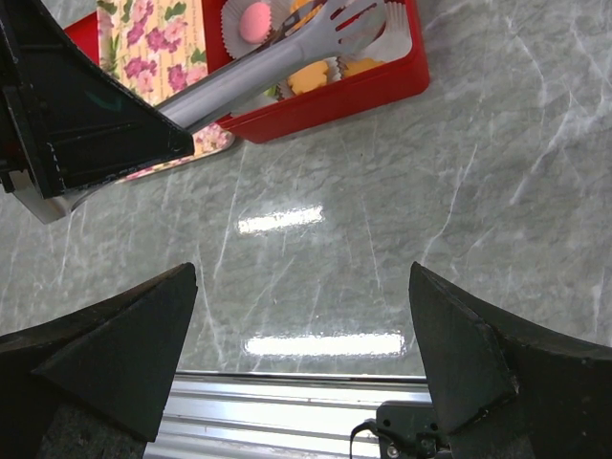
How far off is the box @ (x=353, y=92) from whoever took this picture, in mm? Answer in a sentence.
Seen from the camera, the box @ (x=353, y=92) lies at a depth of 324 mm.
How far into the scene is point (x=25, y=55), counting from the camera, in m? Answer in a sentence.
Seen from the camera, point (x=25, y=55) lies at a depth of 0.155 m.
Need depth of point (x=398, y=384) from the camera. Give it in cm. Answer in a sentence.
Seen from the camera, point (x=398, y=384) lies at a depth of 33.4 cm.
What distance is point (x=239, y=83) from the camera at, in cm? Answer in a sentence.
The z-distance from the camera to point (x=239, y=83) is 23.3 cm.
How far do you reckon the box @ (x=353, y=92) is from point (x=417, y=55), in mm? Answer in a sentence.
From the box @ (x=353, y=92) to point (x=417, y=55) it is 60 mm.
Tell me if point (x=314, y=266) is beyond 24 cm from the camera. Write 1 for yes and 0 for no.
1
